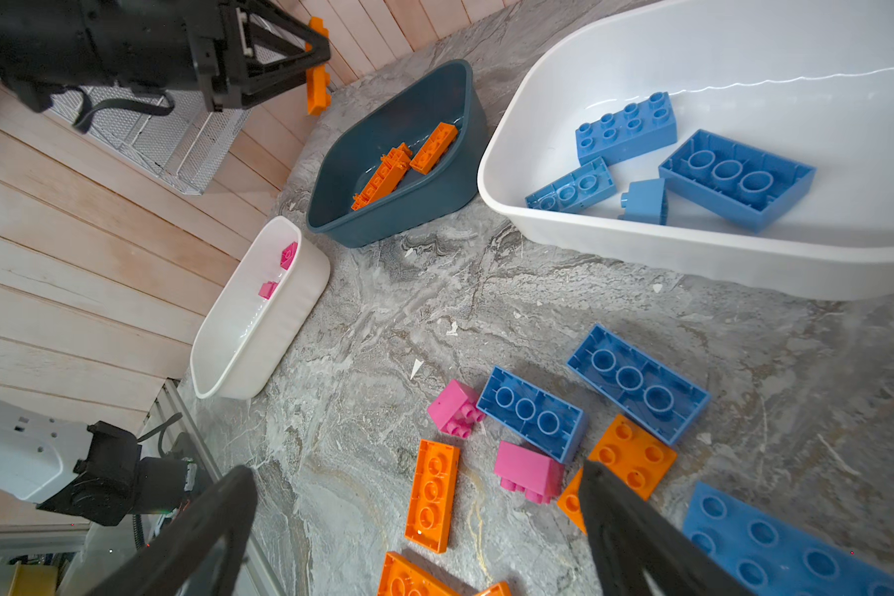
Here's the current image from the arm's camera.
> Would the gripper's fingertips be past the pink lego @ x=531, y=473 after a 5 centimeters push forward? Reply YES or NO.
NO
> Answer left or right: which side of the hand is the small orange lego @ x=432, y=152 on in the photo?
right
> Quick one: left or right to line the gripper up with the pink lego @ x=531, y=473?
right
